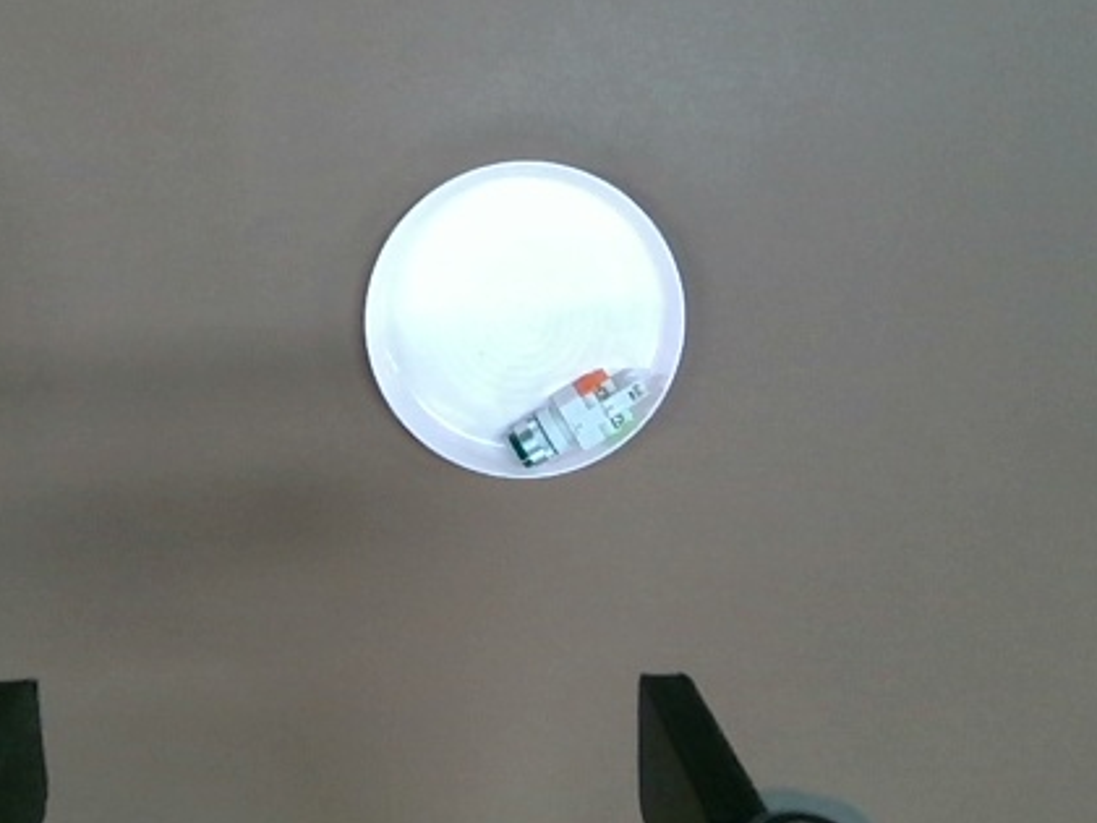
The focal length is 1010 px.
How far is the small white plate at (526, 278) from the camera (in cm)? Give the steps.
True span ~ 18.3 cm
Opposite edges: (366, 320), (683, 320)
Apparent span = 683 - 366 = 317 px
Depth = focal length * true span / apparent span = 1010 * 18.3 / 317 = 58.3 cm
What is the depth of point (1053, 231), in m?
0.58
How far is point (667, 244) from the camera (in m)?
0.59
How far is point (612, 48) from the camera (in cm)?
58.0
